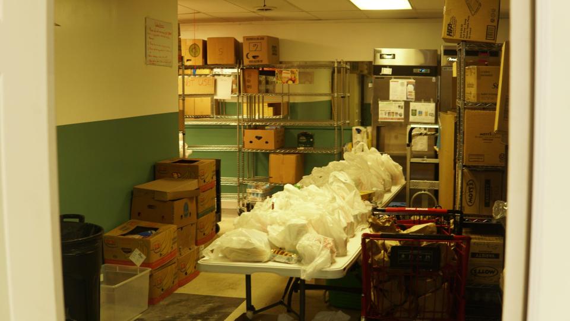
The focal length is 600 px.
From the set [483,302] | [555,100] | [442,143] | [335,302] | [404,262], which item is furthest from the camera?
[442,143]

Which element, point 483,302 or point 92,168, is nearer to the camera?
point 483,302

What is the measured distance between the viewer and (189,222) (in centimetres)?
509

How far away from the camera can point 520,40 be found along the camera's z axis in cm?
64

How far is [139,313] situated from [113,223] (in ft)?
2.62

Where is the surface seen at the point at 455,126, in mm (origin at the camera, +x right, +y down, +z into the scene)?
(1386, -272, 4836)

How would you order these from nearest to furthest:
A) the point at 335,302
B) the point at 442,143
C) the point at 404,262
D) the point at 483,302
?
the point at 404,262
the point at 483,302
the point at 335,302
the point at 442,143

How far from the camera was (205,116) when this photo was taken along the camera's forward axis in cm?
800

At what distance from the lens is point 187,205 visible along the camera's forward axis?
5031mm

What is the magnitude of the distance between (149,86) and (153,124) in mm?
346

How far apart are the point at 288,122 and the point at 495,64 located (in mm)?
4120

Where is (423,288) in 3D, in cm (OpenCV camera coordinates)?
(68, 63, 296)

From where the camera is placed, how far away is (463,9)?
3.79m

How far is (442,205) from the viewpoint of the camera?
5.73 meters

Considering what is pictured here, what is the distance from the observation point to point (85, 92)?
4.23m

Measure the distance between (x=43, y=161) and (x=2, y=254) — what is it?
0.12 meters

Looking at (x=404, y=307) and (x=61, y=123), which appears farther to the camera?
(x=61, y=123)

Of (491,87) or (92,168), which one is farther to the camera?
(92,168)

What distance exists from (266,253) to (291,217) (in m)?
0.26

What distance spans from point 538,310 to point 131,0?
15.6 ft

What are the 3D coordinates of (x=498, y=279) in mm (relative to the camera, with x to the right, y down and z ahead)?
(1250, 697, 3488)

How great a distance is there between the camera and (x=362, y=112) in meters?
10.6

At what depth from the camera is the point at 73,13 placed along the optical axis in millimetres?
4098
